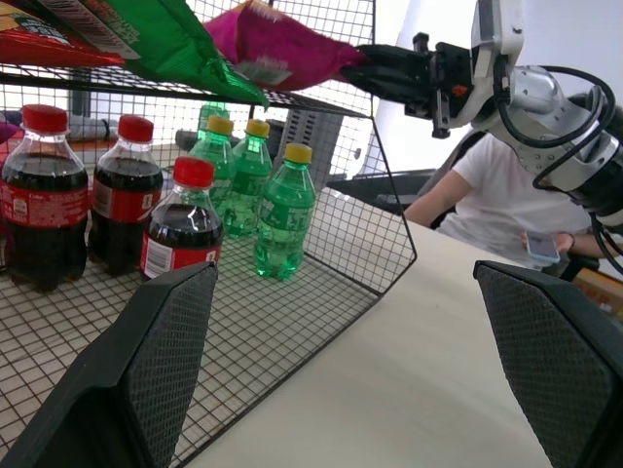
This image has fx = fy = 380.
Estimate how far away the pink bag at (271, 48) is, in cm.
30.6
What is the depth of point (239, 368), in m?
0.315
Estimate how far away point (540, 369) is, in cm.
7.4
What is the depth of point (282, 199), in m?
0.407
